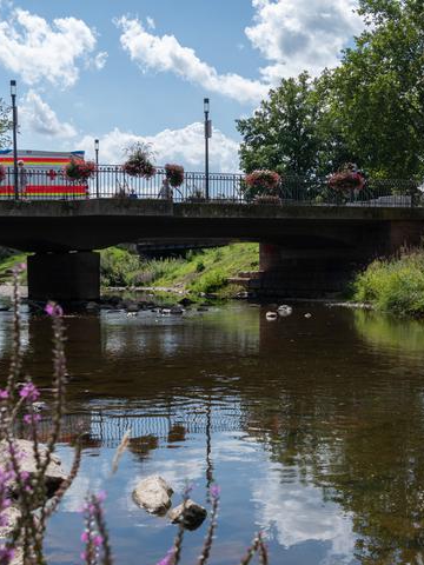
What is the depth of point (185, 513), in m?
6.031
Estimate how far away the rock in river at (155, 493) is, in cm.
649.2
